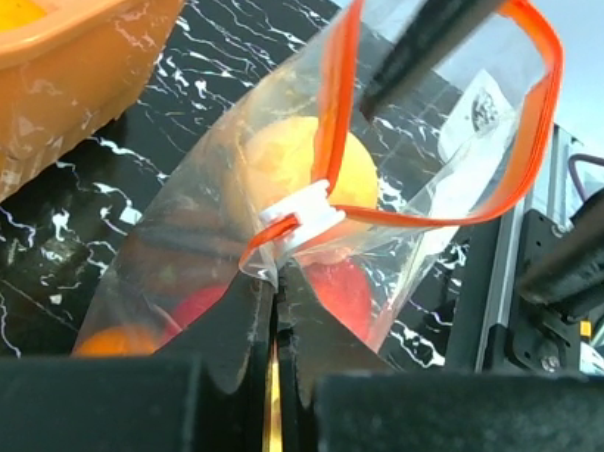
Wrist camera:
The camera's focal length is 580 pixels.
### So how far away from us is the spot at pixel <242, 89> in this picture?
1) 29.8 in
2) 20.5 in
2) 20.5 in

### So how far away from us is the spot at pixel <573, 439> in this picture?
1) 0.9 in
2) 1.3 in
2) 1.3 in

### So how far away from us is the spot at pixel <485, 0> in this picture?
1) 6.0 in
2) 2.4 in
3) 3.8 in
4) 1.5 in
3) 3.8 in

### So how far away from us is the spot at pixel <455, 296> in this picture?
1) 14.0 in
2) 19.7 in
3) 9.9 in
2) 19.7 in

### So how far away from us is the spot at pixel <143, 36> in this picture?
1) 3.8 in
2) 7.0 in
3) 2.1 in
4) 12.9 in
4) 12.9 in

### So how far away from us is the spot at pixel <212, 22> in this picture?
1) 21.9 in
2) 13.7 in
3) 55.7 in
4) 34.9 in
1) 21.9 in

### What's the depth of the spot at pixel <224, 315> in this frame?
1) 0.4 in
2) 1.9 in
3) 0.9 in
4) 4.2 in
4) 4.2 in

